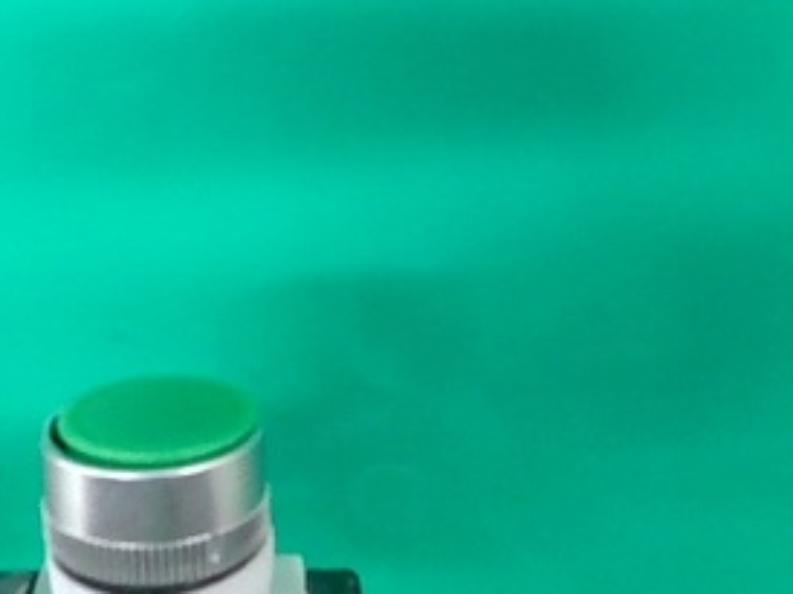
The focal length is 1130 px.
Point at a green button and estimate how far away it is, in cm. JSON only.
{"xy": [151, 421], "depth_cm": 13.9}
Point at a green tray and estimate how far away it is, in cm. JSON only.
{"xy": [542, 15], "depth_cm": 20.5}
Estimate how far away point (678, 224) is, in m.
0.217
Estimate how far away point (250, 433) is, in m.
0.139
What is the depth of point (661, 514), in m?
0.238
